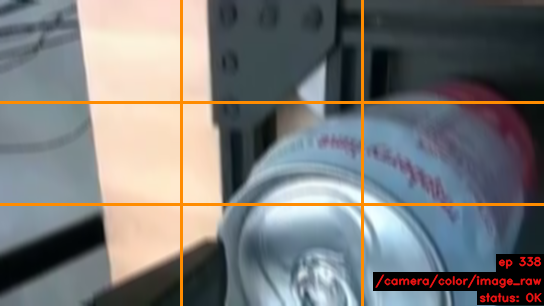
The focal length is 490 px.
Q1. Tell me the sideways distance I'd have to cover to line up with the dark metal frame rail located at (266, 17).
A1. 1.7 inches left

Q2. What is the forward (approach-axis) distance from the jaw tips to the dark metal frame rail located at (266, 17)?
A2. 4.5 inches

